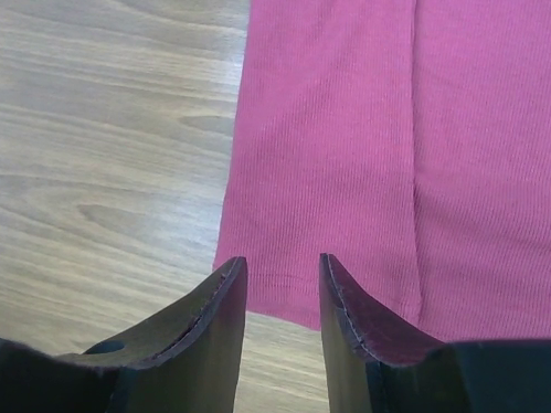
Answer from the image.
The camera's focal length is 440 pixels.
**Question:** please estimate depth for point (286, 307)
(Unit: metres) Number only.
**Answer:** 0.255

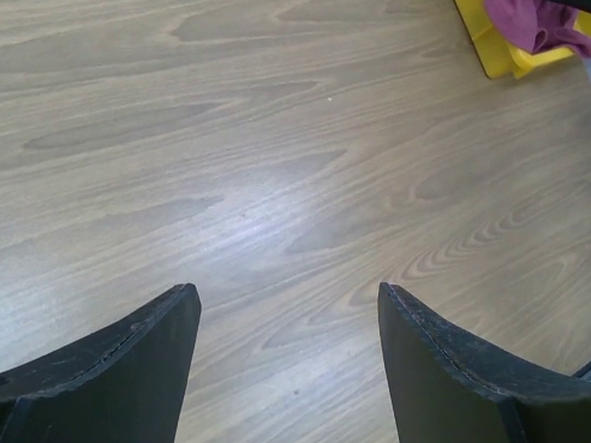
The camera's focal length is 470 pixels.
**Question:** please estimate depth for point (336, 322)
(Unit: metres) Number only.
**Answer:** 0.420

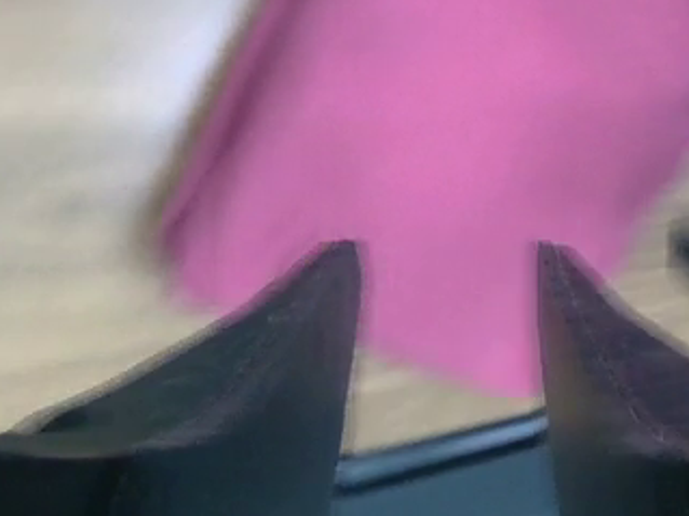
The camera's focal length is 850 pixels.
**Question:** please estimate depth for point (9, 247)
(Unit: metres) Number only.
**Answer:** 0.250

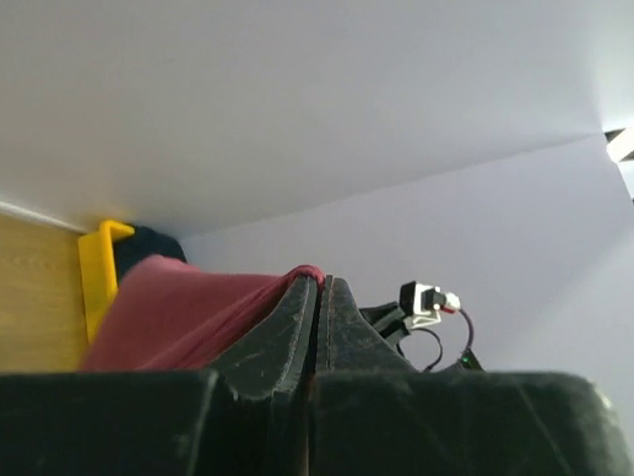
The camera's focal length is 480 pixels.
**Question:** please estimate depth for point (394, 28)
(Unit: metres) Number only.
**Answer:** 0.469

